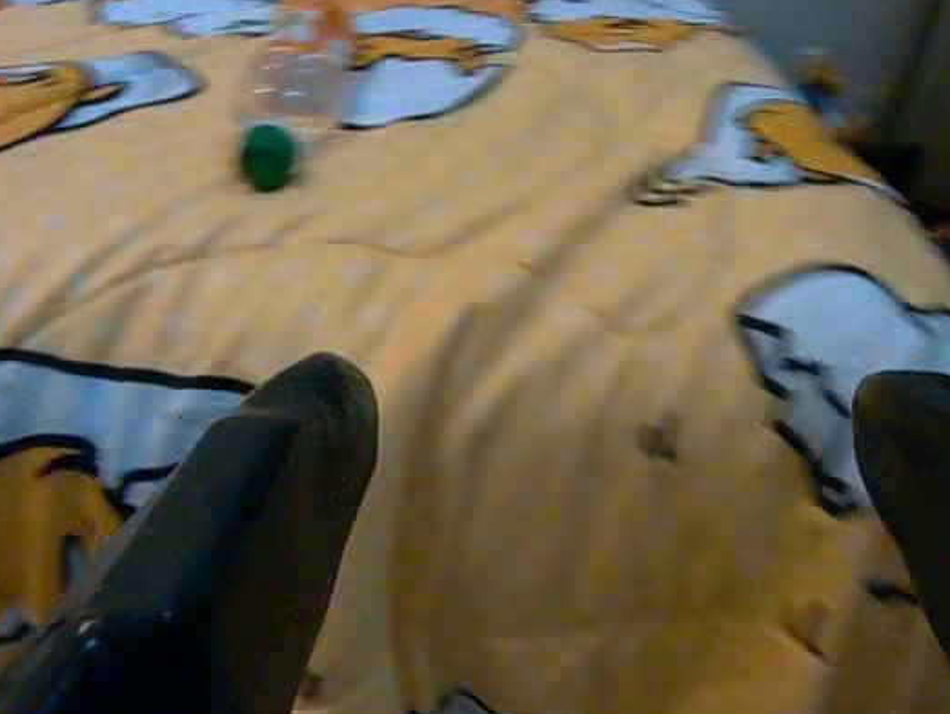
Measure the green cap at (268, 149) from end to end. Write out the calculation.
Physical size: about 3.2 cm
Opposite edges: (268, 124), (268, 192)
Size in pixels = 192 - 124 = 68 px
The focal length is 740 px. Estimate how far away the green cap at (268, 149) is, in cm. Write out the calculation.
Depth = focal length * physical size / size in pixels = 740 * 3.2 / 68 = 34.8 cm
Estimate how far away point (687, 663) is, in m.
0.335
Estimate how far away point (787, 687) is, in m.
0.329
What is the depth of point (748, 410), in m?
0.299
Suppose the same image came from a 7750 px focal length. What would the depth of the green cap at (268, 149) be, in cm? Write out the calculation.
Depth = focal length * physical size / size in pixels = 7750 * 3.2 / 68 = 364.7 cm
